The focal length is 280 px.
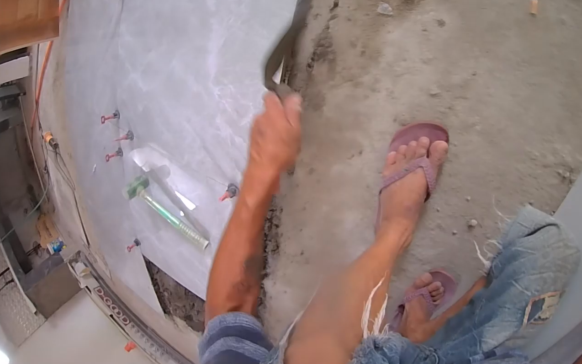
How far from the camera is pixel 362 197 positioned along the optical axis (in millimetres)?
542

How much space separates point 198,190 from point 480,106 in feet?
2.221

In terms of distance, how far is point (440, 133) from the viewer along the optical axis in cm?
41.6

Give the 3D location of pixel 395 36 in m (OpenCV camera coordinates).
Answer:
(0.166, -0.239, 0.395)

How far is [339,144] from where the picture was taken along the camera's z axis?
528 millimetres

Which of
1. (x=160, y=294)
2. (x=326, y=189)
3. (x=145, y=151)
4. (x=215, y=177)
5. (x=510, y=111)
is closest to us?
(x=510, y=111)

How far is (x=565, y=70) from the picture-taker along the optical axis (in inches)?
10.74

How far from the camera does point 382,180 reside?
0.500m

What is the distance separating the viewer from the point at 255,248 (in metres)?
0.364

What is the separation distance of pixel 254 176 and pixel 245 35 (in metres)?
0.291

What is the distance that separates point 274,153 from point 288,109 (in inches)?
2.80

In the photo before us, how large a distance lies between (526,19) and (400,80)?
0.260 meters

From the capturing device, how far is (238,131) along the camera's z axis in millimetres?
577

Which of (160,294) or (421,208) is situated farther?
(160,294)

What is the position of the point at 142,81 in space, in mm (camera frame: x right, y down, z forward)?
(-413, -255, 652)

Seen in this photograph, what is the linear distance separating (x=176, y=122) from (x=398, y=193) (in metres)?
0.550

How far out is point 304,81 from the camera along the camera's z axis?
1.656 feet

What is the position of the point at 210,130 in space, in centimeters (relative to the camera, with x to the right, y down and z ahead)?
(-18.8, -11.5, 62.2)

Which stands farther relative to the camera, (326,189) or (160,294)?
(160,294)

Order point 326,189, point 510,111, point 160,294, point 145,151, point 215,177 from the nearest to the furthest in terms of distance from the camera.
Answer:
point 510,111 → point 326,189 → point 215,177 → point 145,151 → point 160,294

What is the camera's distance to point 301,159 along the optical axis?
1.918 ft

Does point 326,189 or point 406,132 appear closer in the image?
point 406,132

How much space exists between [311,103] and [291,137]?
166 millimetres
